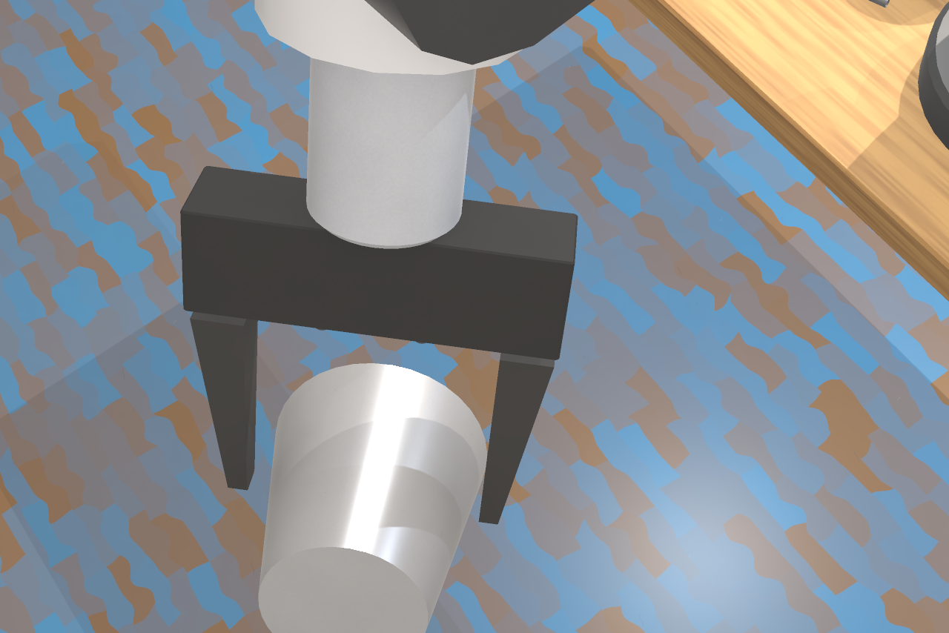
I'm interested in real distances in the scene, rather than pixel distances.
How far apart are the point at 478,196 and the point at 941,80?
1.099m

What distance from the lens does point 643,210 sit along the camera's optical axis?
1.808 m

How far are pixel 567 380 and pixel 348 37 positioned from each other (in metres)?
1.346

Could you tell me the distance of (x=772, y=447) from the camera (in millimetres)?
1635

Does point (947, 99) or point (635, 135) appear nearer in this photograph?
point (947, 99)

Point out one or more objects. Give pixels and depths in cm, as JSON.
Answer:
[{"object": "cup", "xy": [366, 501], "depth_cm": 49.1}]

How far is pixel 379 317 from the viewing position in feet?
1.490

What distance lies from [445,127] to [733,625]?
4.054 ft

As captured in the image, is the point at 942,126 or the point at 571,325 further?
the point at 571,325

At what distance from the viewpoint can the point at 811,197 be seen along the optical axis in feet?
5.882

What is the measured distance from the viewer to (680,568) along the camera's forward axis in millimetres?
1577

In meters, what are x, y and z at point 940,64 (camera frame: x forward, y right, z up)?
(0.779, 0.265, 0.144)

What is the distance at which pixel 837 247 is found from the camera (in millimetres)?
1755

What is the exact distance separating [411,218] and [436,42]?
0.079 m

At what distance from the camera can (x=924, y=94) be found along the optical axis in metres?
0.795

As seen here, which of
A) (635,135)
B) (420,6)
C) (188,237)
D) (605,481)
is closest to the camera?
(420,6)

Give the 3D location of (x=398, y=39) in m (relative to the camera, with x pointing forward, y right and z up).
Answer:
(0.371, -0.021, 0.075)

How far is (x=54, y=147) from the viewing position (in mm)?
1948
